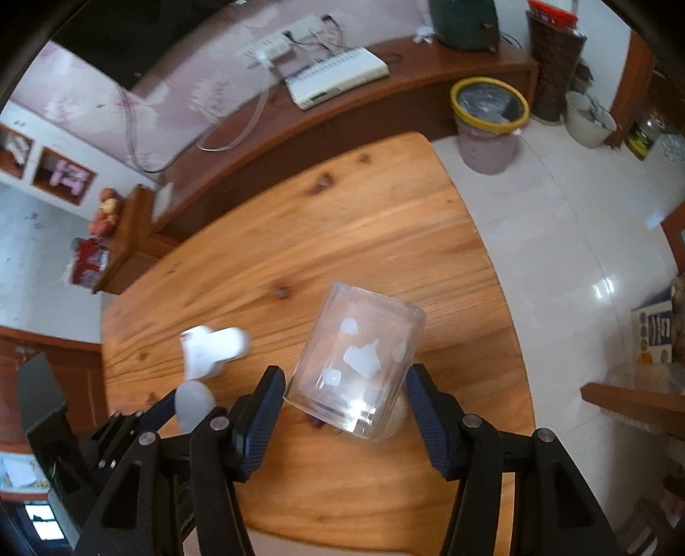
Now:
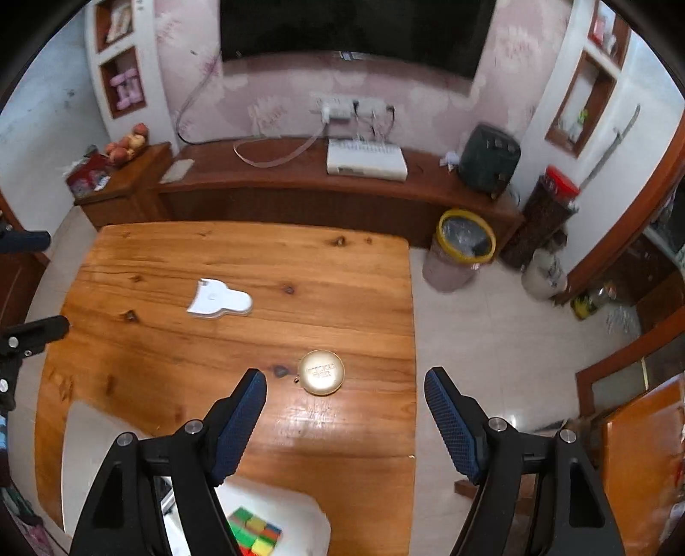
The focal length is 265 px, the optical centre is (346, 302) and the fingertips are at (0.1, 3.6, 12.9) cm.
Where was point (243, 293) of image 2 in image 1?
[228, 329]
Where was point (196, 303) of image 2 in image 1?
[188, 366]
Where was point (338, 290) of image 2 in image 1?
[348, 258]
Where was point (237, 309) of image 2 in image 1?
[231, 355]
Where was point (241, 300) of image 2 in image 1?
[230, 341]
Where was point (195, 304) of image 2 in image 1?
[188, 369]
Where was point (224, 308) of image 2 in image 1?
[218, 361]
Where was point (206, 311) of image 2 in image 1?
[200, 373]
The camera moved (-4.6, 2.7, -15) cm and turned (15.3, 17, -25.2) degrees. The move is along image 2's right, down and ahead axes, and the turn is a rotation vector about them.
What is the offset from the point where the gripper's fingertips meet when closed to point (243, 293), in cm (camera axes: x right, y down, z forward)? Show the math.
In image 1: (228, 329)
Lens distortion: small
Without the rotation = (228, 329) rotated by (-15.3, -17, 25.2) degrees = (92, 327)
Parallax in x = 92 − 243 = -151 px
Pixels from centre = 92 − 346 = -254 px
Depth = (focal length × move right − pixels from centre × move ahead) ÷ parallax = (265 × (-4.6) − (-254) × (-15)) ÷ (-151) = (-1219 − 3810) ÷ (-151) = -5029 ÷ (-151) = 33.3 cm
Right of the camera ≈ -13.7 cm
Down from the camera ≈ -1.2 cm
From the fingertips = (right, down, depth) − fingertips = (-13.7, -1.2, 33.3) − (0.1, 3.6, 12.9) = (-13.8, -4.8, 20.4) cm
Between the fingers? no
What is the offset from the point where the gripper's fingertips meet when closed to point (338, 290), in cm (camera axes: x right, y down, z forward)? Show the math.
In image 1: (348, 258)
Lens distortion: small
Without the rotation = (348, 258) rotated by (-15.3, -17, 25.2) degrees = (273, 315)
Parallax in x = 273 − 338 = -65 px
Pixels from centre = 273 − 346 = -73 px
Depth = (focal length × move right − pixels from centre × move ahead) ÷ parallax = (265 × (-4.6) − (-73) × (-15)) ÷ (-65) = (-1219 − 1095) ÷ (-65) = -2314 ÷ (-65) = 35.6 cm
Right of the camera = (x − centre x) × depth ÷ focal length = (338 − 346) × 35.6 ÷ 265 = -1.1 cm
Down from the camera = (y − centre y) × depth ÷ focal length = (290 − 302) × 35.6 ÷ 265 = -1.6 cm
From the fingertips = (right, down, depth) − fingertips = (-1.1, -1.6, 35.6) − (0.1, 3.6, 12.9) = (-1.2, -5.2, 22.7) cm
Between the fingers? no
